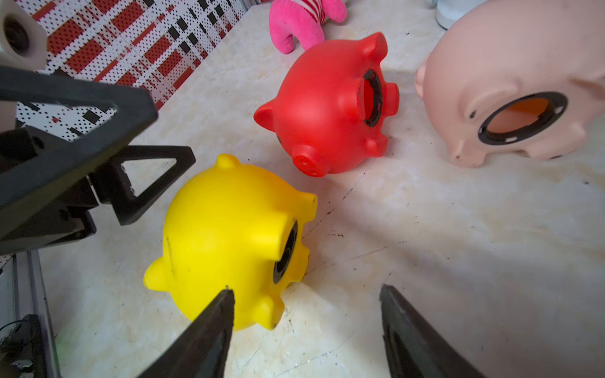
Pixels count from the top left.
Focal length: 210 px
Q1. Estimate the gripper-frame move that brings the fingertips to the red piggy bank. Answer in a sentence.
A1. Move the gripper 2 cm right, 7 cm up and 11 cm forward.

